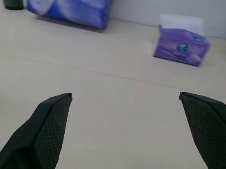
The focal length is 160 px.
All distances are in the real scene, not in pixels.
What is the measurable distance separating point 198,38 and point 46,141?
435mm

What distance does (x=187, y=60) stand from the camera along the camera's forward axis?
0.42 m

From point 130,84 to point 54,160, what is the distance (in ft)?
0.77

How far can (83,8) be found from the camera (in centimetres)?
46.1

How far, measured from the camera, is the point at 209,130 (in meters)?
0.07

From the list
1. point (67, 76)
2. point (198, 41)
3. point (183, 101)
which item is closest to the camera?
point (183, 101)

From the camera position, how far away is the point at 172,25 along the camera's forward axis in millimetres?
432

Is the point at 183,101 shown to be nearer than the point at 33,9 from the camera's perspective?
Yes

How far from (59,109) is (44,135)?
0.02 meters

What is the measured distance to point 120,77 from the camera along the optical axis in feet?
1.02

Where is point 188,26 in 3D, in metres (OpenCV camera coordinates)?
(0.200, -0.153, 0.429)

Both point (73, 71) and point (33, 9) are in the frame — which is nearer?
point (73, 71)

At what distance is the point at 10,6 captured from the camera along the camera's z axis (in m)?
0.53

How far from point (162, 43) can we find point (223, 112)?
368mm

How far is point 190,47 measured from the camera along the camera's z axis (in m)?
0.41

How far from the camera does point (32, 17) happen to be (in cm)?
49.7

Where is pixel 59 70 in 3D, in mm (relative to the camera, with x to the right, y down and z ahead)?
(-95, -26, 289)
